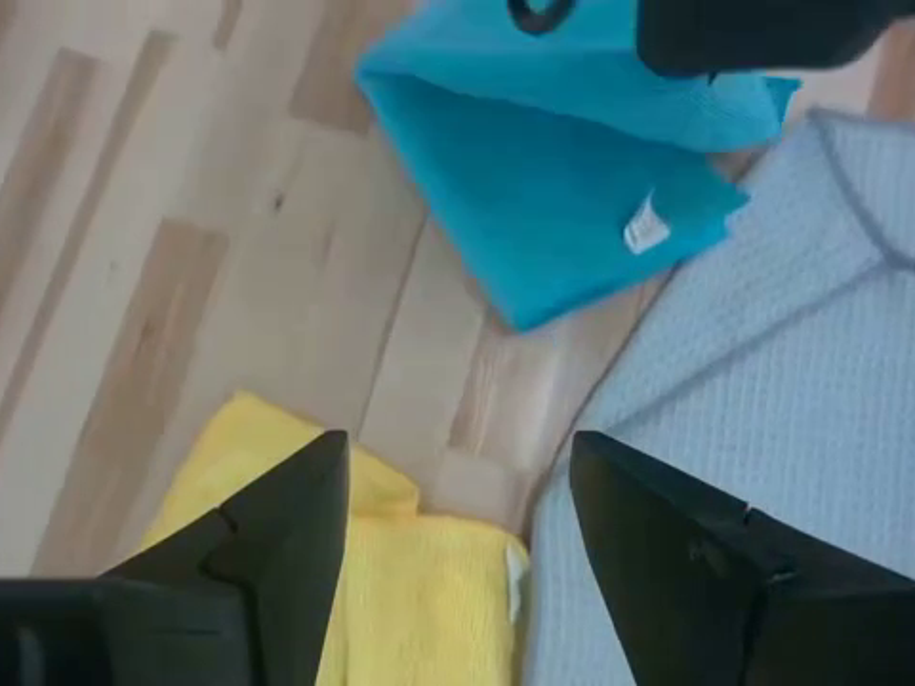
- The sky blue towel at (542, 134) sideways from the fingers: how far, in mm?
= right 64
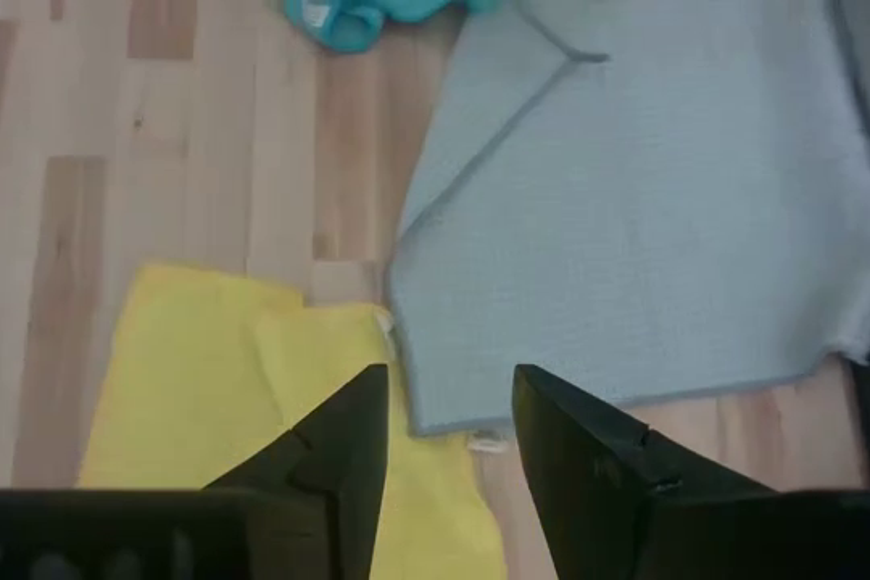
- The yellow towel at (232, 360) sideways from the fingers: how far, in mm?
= left 119
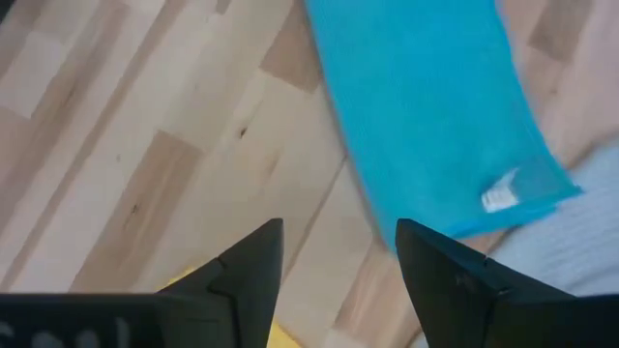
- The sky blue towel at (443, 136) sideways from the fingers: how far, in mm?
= right 88
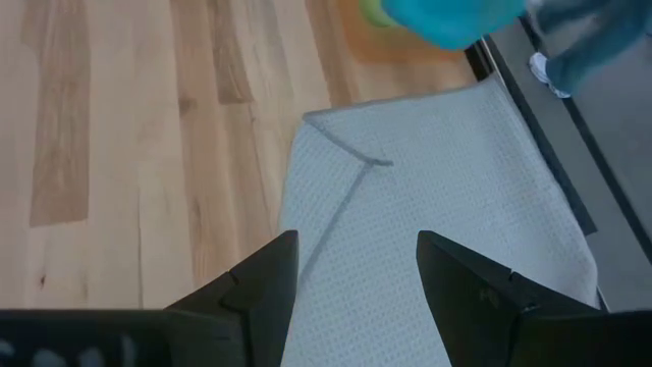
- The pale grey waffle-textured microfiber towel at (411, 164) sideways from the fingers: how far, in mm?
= right 89
